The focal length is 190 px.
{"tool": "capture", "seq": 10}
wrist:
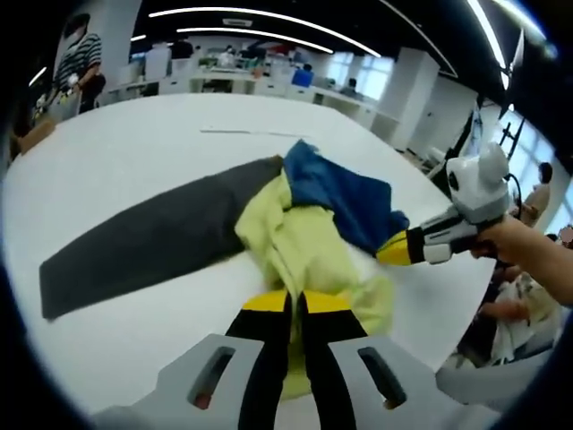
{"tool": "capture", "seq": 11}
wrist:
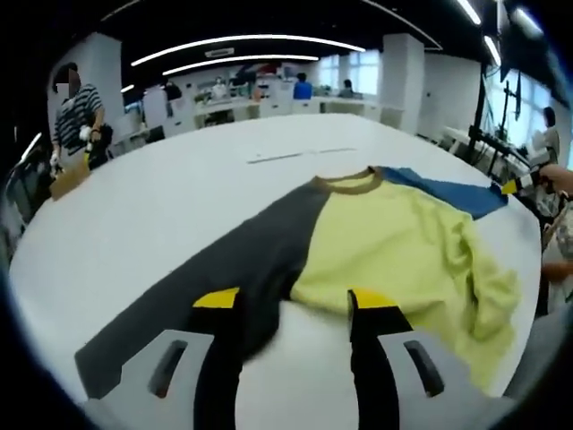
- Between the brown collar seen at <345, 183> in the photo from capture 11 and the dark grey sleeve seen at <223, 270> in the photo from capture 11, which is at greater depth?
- The brown collar.
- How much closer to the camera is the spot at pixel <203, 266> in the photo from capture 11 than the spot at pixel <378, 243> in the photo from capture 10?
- 5.0 centimeters.
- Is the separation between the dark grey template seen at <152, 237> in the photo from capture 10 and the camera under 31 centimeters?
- Yes.
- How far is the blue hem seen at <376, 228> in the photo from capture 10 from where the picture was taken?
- Approx. 23.1 centimeters.
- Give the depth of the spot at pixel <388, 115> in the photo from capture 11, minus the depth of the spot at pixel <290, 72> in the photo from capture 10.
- 150.2 centimeters.
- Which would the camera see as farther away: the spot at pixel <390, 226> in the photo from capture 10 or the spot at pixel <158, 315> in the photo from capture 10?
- The spot at pixel <390, 226> in the photo from capture 10.
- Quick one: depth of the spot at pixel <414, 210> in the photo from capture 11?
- Approx. 24.7 centimeters.
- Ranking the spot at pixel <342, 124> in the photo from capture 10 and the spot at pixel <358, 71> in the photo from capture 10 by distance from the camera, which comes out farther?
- The spot at pixel <358, 71> in the photo from capture 10.
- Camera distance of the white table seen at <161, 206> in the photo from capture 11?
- Approx. 27.5 centimeters.
